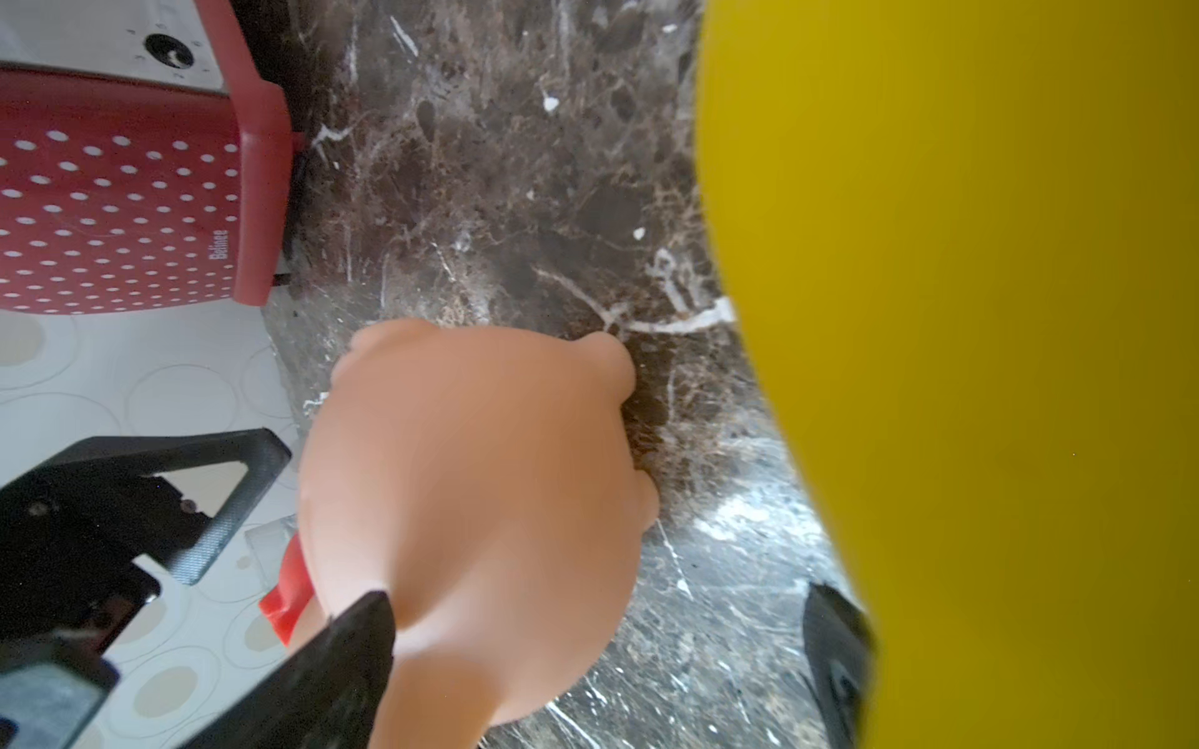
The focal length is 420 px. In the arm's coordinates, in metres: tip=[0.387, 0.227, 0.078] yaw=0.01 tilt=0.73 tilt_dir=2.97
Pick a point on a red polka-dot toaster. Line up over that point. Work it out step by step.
Red polka-dot toaster: at (147, 138)
Spot straight below the gripper: (728, 482)
Error right in the image ≈ -0.324 m
Error up in the image ≈ 0.115 m
Image right, in the arm's axes = (cos(yaw), sin(yaw)) = (cos(0.01), sin(0.01)) = (1.000, 0.010)
Image up, in the arm's axes = (-sin(yaw), cos(yaw)) = (-0.010, 1.000)
Move = error right × image right + error up × image up = -0.324 × (1.000, 0.010) + 0.115 × (-0.010, 1.000) = (-0.325, 0.112) m
New position = tip + move = (0.387, 0.227) + (-0.325, 0.112) = (0.062, 0.339) m
Length of the move = √((-0.325)² + 0.112²) = 0.344 m
Lined up before moving (within 0.02 m)? 0.344 ≥ 0.02, so no
